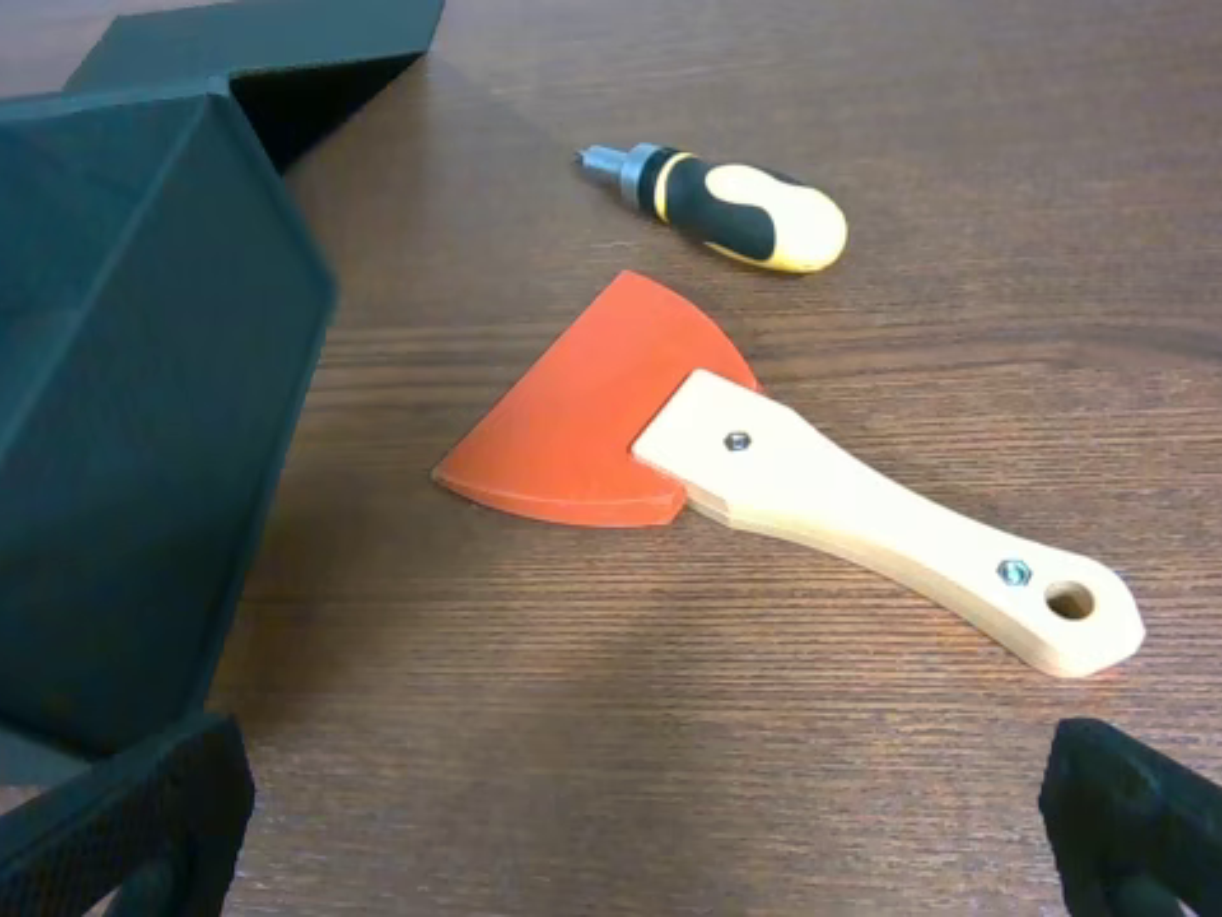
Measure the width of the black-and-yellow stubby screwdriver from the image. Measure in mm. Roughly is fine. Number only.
26

